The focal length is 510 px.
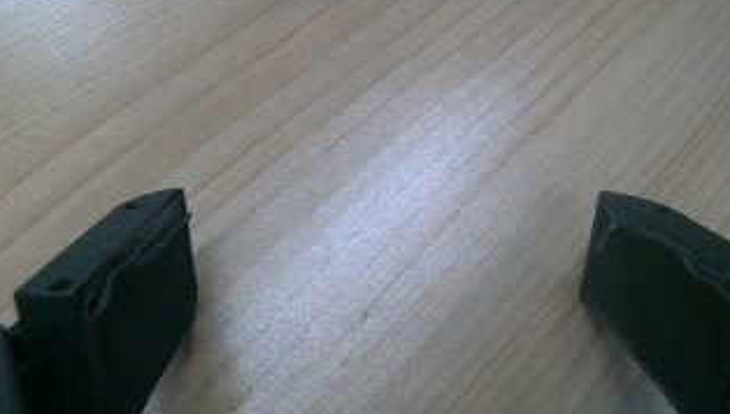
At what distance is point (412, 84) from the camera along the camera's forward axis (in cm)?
12.8

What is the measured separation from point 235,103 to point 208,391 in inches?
2.64

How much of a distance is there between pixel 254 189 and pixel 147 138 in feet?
0.097

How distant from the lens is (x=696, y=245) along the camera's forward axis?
0.214 ft

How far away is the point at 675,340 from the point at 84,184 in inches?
4.55

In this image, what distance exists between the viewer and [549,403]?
94 millimetres

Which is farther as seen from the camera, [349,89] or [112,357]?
[349,89]

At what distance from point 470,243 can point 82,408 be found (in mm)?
77

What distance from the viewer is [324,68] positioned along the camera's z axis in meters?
0.129

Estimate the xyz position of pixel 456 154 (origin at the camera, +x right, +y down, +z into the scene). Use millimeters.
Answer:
(21, -12, 119)

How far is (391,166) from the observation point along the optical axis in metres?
0.117

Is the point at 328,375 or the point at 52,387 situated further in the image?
the point at 328,375

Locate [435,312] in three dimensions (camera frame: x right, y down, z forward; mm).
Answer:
(14, 21, 102)

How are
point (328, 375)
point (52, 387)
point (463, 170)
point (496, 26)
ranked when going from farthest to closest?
point (496, 26), point (463, 170), point (328, 375), point (52, 387)

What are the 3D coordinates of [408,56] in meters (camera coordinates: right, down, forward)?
(0.011, -0.039, 0.132)

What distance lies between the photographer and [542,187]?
0.380 ft

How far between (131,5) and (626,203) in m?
0.131

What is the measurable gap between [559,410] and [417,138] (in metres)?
0.065

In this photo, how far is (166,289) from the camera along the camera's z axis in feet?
0.267

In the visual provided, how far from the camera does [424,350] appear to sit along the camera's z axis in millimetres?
98

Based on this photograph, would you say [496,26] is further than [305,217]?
Yes

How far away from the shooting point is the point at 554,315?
4.03 inches

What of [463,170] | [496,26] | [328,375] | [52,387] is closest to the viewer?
[52,387]
